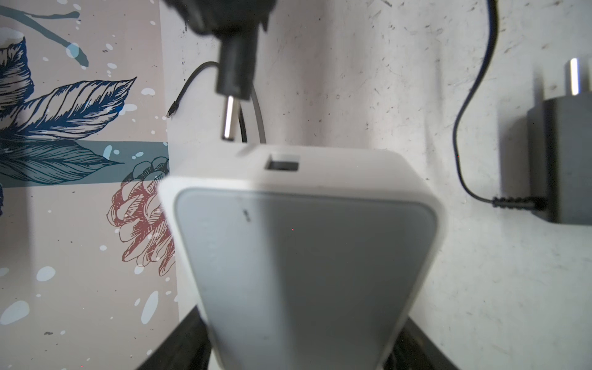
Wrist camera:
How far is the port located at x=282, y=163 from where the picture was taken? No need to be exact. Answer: Roughly 2 in.
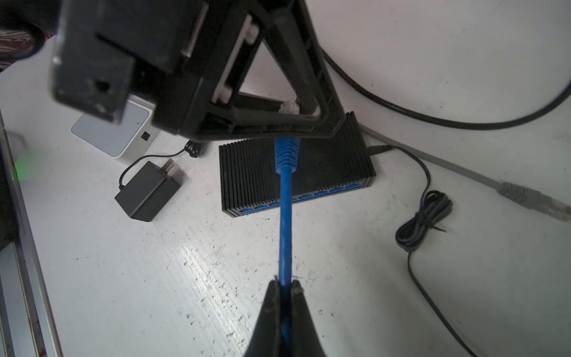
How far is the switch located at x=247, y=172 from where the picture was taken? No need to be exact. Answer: Roughly 8 in.
